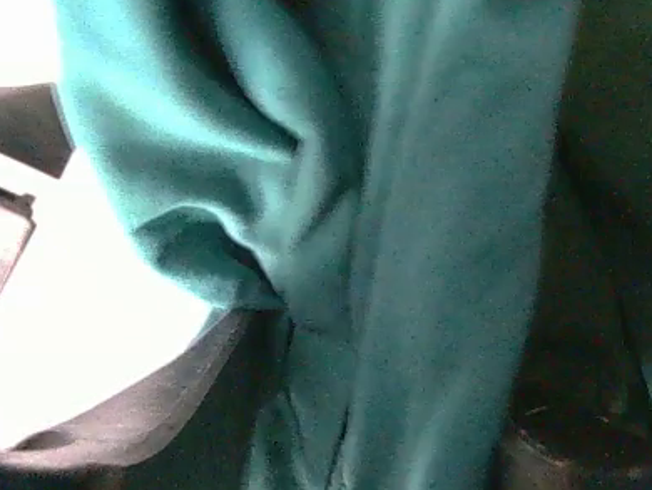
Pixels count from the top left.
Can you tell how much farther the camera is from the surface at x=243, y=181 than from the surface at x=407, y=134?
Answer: 1.1in.
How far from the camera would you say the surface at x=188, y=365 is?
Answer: 4.1in.
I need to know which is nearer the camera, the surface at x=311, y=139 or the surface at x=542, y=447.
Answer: The surface at x=542, y=447.
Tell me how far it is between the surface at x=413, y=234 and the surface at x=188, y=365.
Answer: 1.7in.
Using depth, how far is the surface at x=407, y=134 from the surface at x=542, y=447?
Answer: 1.7in.
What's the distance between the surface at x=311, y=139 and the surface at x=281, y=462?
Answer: 2.4in.
